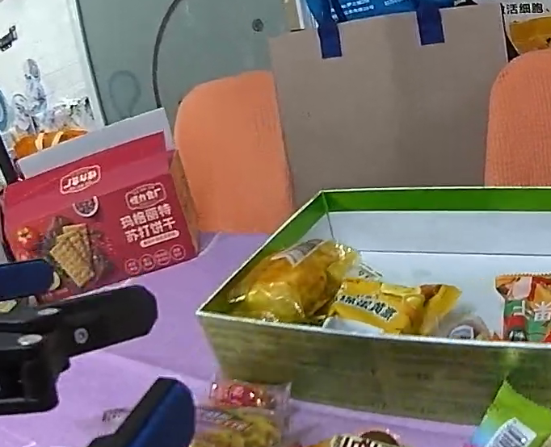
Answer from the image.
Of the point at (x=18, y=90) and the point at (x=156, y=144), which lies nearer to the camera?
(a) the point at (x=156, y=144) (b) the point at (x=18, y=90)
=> (a) the point at (x=156, y=144)
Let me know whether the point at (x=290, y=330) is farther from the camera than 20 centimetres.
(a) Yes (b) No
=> (a) Yes
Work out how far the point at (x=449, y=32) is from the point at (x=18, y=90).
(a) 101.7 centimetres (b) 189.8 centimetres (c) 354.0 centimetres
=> (b) 189.8 centimetres
